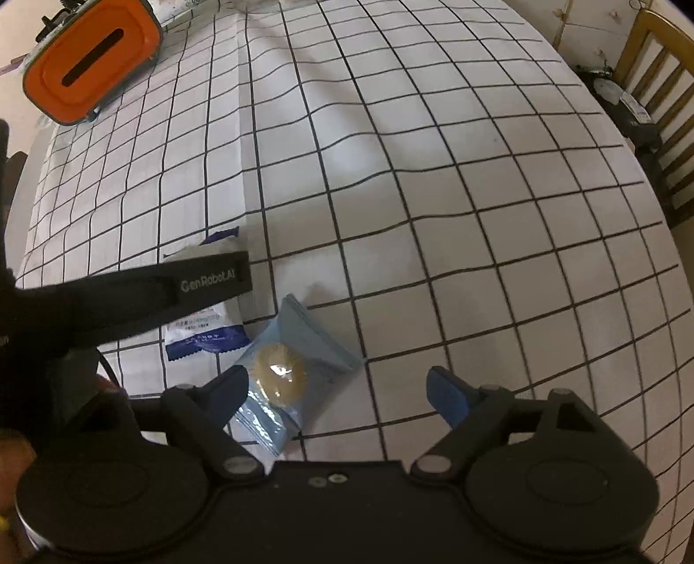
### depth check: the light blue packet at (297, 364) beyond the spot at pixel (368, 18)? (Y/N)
N

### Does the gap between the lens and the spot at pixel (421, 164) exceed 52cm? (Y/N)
N

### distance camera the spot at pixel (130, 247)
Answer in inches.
9.2in

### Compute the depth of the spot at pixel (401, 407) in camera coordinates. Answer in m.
0.175m

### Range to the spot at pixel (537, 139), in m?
0.209m

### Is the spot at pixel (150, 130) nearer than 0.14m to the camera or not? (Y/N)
N

